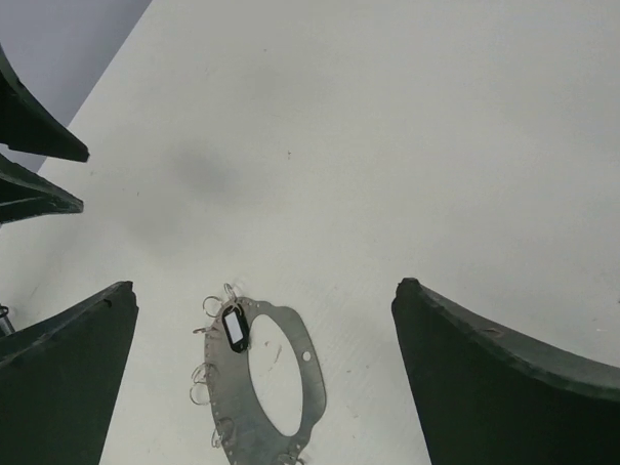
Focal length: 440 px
viewer distance to the spot at pixel <41, 461>: 82 millimeters.
larger camera distance the spot at pixel <564, 458> or the spot at pixel <613, 350>: The spot at pixel <613, 350>.
point-to-point distance the spot at pixel <301, 210>–the spot at pixel <613, 350>: 275 millimeters.
camera-to-spot at pixel <414, 119> distance: 436 millimeters.
